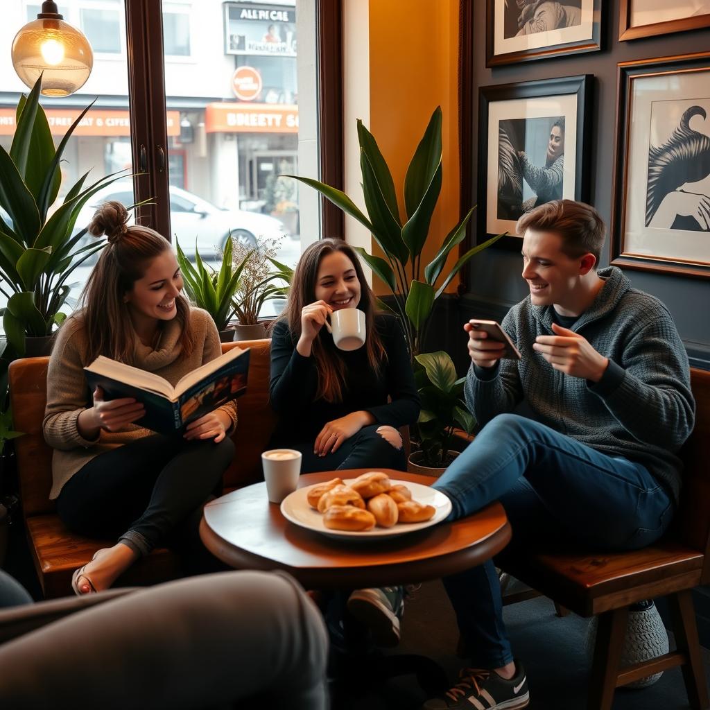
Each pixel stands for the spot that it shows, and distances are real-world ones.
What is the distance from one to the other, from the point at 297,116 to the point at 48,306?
138 cm

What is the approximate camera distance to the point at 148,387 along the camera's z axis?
205 centimetres

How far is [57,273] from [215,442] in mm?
838

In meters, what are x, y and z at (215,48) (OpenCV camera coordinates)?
(-0.54, -1.19, 3.30)

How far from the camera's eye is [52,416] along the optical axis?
7.58 feet

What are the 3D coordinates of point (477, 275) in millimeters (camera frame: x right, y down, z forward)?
(500, -325, 3469)

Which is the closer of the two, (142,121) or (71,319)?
(71,319)

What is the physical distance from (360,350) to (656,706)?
125 centimetres

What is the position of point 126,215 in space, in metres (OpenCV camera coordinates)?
(-0.65, -0.40, 2.42)

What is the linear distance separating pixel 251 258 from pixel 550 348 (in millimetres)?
1509

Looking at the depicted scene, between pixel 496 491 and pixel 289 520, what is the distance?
46cm

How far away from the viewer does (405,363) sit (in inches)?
104

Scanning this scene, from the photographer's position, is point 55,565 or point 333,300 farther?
point 333,300

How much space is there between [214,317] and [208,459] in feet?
2.90

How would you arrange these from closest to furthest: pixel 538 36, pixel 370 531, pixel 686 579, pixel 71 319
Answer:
pixel 370 531 < pixel 686 579 < pixel 71 319 < pixel 538 36

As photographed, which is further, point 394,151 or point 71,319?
point 394,151

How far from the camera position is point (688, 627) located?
208 centimetres

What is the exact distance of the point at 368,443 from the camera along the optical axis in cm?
235

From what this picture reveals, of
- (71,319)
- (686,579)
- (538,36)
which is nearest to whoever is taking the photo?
(686,579)

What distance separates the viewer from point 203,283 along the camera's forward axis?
2.99 m

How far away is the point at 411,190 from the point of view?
3.12 metres

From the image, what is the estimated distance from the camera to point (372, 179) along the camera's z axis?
9.89 feet

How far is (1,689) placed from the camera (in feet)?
2.14
